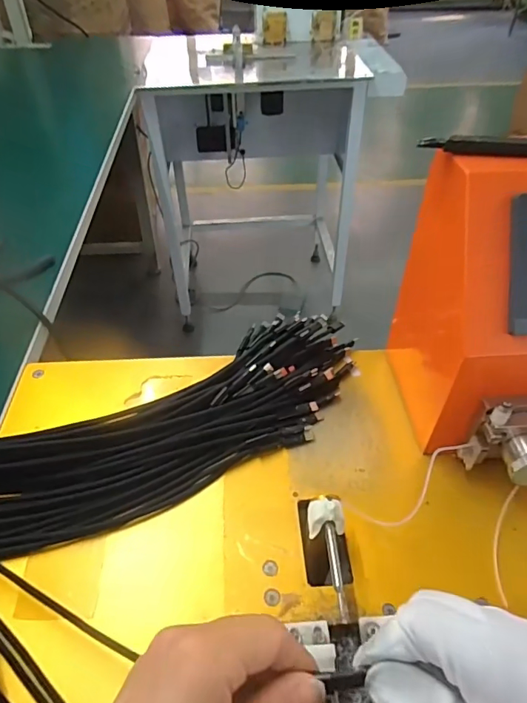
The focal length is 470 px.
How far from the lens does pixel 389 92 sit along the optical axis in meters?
1.07

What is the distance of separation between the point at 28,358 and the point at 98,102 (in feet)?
4.39

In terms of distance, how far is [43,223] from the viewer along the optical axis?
151.4 cm

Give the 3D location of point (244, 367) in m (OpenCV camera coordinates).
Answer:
(-0.016, 0.013, 0.395)

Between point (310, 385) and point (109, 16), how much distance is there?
4.882 feet

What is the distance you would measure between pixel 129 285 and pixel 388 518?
1.52m

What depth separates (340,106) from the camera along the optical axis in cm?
138.3

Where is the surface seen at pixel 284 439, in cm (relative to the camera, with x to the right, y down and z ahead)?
(1.7, 7.0, 37.6)

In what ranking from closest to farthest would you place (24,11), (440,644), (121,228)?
(440,644) < (24,11) < (121,228)

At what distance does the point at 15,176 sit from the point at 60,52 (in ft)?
1.22

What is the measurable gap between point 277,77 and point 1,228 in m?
0.94

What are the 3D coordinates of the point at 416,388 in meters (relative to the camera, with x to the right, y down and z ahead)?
(0.135, 0.032, 0.416)

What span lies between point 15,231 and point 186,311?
0.59m

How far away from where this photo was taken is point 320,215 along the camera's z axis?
5.401 feet

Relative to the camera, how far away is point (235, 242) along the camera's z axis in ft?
5.78

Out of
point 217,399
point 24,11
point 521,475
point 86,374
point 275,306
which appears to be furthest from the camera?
point 275,306

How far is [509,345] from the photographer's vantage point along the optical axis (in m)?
0.30

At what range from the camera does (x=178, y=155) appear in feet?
4.78

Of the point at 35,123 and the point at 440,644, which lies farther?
the point at 35,123

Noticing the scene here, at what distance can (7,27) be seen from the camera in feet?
3.91

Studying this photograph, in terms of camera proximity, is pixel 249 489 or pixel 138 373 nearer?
pixel 249 489

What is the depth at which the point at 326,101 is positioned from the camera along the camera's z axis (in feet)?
4.52
